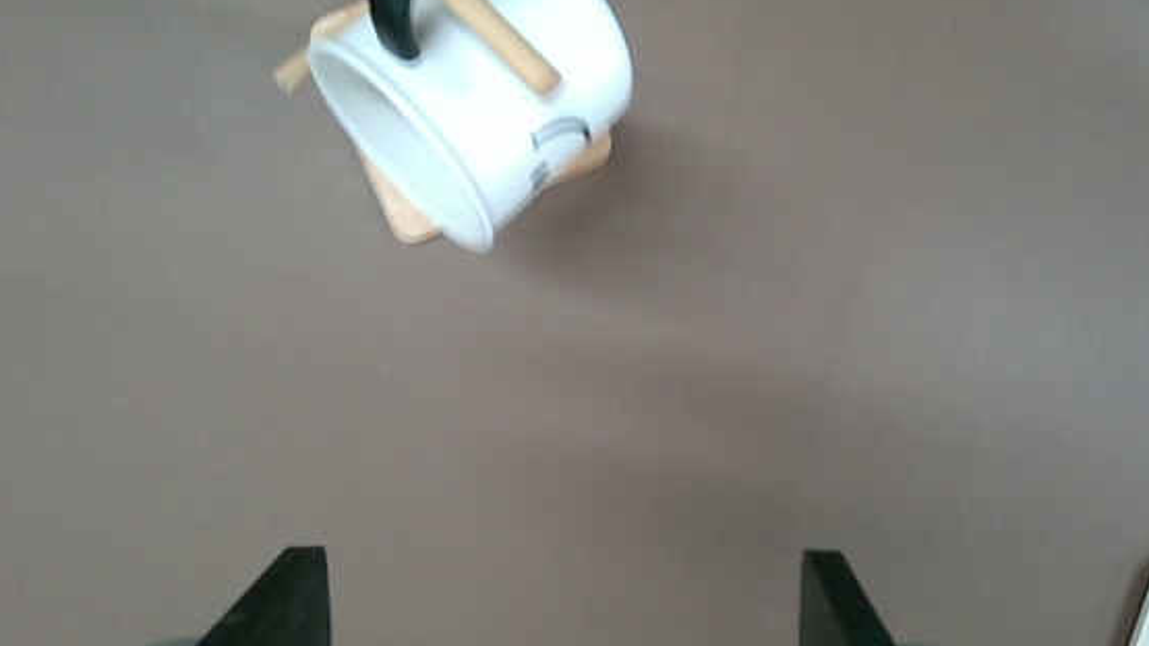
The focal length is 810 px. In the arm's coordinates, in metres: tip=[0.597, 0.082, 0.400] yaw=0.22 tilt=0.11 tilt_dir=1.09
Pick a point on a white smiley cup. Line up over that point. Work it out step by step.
White smiley cup: pixel (495, 96)
Spot straight below the gripper: (561, 377)
Offset right in the picture ≈ -0.021 m
Offset up in the picture ≈ 0.127 m
Picture right, in the arm's axes = (cos(yaw), sin(yaw)) = (cos(0.22), sin(0.22)) = (0.976, 0.218)
Picture up, in the arm's axes = (-sin(yaw), cos(yaw)) = (-0.218, 0.976)
Move = offset right × picture right + offset up × picture up = -0.021 × (0.976, 0.218) + 0.127 × (-0.218, 0.976) = (-0.048, 0.119) m
Goal = tip + move = (0.597, 0.082) + (-0.048, 0.119) = (0.549, 0.201) m
Length of the move = √((-0.048)² + 0.119²) = 0.128 m
Already lined up (within 0.02 m)? 0.128 ≥ 0.02, so no
